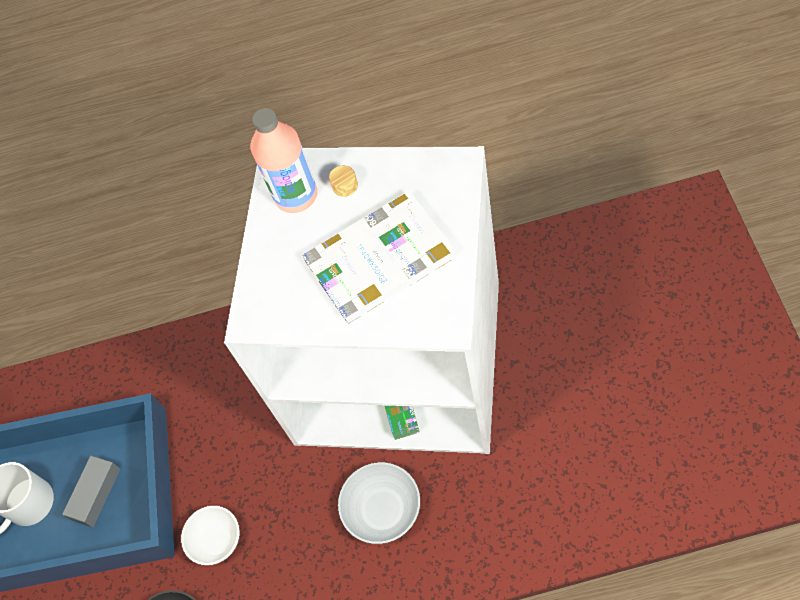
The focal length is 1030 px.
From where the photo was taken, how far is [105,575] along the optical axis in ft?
5.462

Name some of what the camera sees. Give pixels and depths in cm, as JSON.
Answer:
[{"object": "book", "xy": [379, 257], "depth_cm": 136.7}, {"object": "bowl", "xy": [210, 535], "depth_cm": 166.7}]

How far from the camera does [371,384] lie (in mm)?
1526

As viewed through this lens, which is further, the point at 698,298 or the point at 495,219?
the point at 495,219

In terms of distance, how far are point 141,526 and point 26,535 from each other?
0.650 feet

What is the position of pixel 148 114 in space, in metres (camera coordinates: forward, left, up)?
(3.281, 0.801, 0.591)

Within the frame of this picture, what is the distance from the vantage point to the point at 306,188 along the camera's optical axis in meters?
1.408

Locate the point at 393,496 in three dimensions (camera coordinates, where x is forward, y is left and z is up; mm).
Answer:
(1656, 10, -316)

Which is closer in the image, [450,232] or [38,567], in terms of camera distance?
[450,232]

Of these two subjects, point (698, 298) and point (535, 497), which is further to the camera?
point (698, 298)

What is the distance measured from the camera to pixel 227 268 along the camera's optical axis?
9.764 ft

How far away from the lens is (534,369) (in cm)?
172.7

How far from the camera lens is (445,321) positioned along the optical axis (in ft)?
4.372

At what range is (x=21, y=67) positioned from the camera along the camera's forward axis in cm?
345.0

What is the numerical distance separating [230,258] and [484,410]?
5.234 feet

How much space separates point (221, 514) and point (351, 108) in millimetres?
1787

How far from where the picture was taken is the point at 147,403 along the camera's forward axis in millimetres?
1712

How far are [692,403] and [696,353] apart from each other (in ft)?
0.293
